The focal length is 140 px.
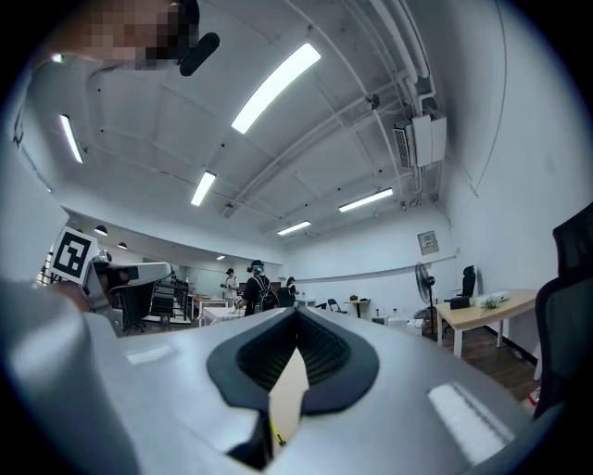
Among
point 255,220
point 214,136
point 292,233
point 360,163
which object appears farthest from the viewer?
point 292,233

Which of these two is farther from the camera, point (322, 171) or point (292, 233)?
point (292, 233)

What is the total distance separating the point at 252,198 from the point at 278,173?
4.437ft

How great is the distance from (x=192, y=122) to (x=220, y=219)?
3.045 meters

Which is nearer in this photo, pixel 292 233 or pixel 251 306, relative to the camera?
pixel 251 306

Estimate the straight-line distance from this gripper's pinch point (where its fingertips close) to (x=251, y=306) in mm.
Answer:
1900

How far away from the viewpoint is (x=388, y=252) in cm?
364.3

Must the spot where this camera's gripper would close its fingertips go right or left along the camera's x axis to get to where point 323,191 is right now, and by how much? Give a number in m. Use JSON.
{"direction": "right", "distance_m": 0.723}

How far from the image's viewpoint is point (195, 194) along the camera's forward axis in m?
2.420

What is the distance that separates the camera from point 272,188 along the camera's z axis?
11.459 ft

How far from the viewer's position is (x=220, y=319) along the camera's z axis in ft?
4.875

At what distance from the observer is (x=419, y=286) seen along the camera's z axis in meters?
2.226

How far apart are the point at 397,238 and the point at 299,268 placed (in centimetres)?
372.3

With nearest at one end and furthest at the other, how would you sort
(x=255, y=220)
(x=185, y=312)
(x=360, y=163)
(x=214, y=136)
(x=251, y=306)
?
(x=251, y=306), (x=214, y=136), (x=360, y=163), (x=185, y=312), (x=255, y=220)

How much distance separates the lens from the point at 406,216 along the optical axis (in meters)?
3.448

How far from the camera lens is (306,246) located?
18.701 ft

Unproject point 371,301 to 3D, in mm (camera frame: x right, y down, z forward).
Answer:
(2239, 1919, 3719)

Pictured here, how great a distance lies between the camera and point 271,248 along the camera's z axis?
5.852 metres

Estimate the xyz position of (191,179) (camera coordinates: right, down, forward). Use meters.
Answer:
(-2.759, -1.515, 3.000)

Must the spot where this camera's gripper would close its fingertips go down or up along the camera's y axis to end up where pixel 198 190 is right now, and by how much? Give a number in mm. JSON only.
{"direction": "up", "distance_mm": 965}

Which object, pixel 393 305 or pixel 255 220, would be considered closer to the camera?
pixel 393 305

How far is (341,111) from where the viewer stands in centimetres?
163.6

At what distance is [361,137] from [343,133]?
483 millimetres

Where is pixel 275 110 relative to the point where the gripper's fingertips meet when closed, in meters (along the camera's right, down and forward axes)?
(-0.334, -2.093, 1.682)

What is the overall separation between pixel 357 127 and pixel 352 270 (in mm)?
3849

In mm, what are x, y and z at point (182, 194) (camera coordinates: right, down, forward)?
(-3440, -1302, 3449)

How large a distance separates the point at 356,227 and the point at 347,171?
212.4cm
